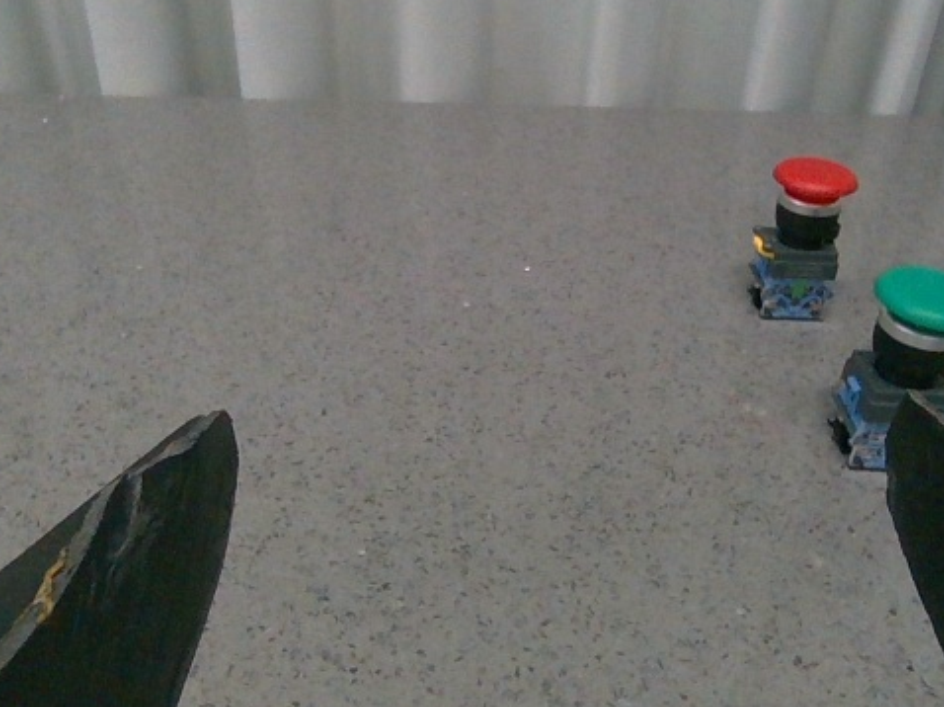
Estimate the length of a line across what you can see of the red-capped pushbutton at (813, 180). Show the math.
Real size ≈ 3.5 cm
Edges: (777, 180), (856, 180)
Apparent size = 856 - 777 = 79 px
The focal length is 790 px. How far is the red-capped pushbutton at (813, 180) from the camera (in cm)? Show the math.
Distance from the camera = focal length × real size / apparent size = 790 × 3.5 / 79 = 35.0 cm
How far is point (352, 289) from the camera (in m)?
0.422
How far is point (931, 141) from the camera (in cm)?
63.6
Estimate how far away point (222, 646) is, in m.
0.238
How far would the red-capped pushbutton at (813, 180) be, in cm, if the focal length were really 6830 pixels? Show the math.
Distance from the camera = focal length × real size / apparent size = 6830 × 3.5 / 79 = 302.6 cm
